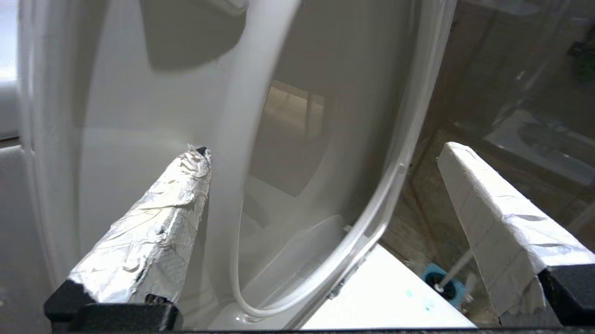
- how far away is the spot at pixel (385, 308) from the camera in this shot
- about 39.1 cm
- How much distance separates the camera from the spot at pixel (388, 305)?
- about 39.4 cm
